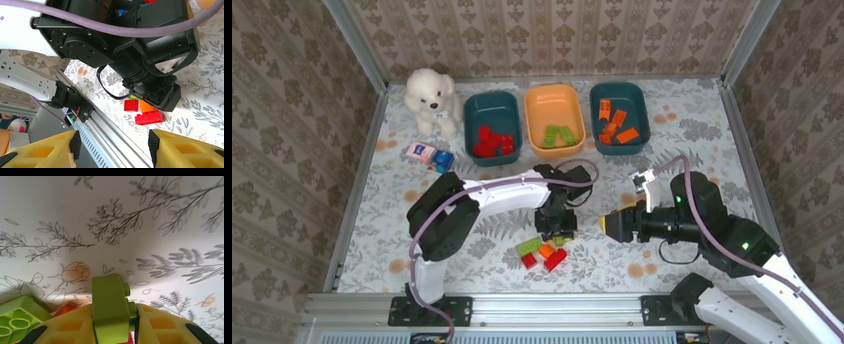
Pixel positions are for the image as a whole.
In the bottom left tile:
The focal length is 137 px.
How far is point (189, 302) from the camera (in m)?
0.126
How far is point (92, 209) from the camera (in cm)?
6.8
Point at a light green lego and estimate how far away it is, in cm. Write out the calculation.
Pixel: (111, 307)
Opposite edges: (92, 309), (136, 308)
Apparent size = √((136 - 92)² + (309 - 308)²) = 44 px
Real size ≈ 2.6 cm
Distance from the camera = focal length × real size / apparent size = 137 × 2.6 / 44 = 8.1 cm
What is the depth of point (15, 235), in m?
0.070
